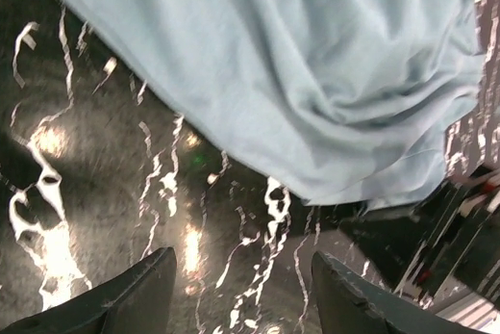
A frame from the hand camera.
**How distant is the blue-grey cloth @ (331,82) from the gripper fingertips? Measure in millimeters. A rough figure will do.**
204 mm

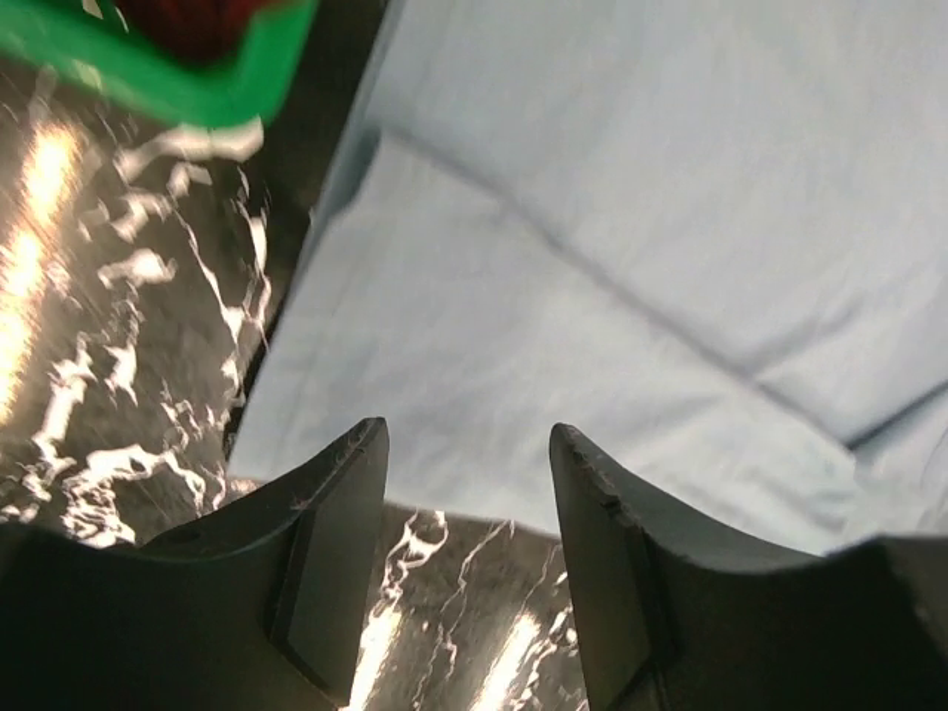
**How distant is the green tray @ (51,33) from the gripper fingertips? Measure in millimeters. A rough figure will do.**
130 mm

